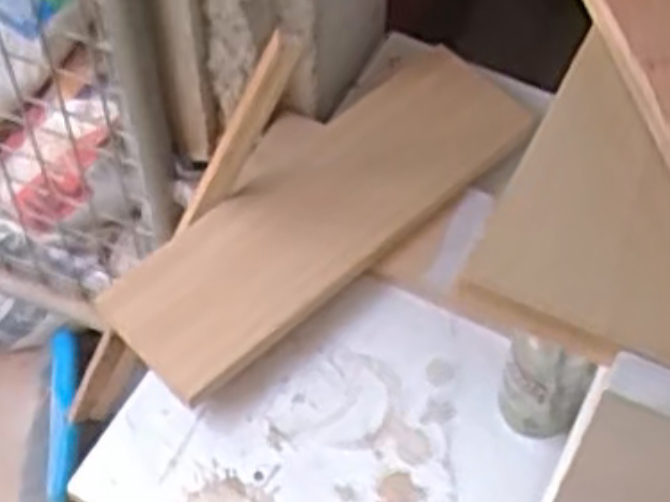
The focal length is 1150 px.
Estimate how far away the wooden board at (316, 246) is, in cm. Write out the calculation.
Endpoints: (139, 357), (491, 81)
True size ~ 36.8 cm
Size in the image = sqrt((491 - 139)**2 + (357 - 81)**2) = 447 px
Depth = focal length * true size / size in the image = 1150 * 36.8 / 447 = 94.7 cm
